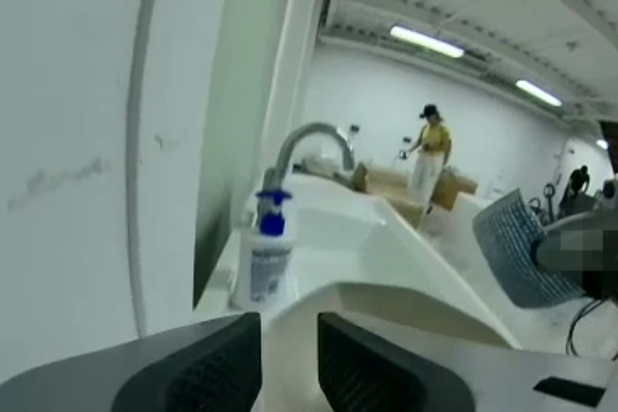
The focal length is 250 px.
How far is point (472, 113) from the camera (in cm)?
373.0
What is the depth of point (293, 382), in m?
0.231
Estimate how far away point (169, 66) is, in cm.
12.3
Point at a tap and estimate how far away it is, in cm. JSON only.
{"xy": [275, 175], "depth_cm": 47.4}
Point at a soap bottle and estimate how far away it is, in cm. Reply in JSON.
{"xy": [265, 241], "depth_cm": 30.0}
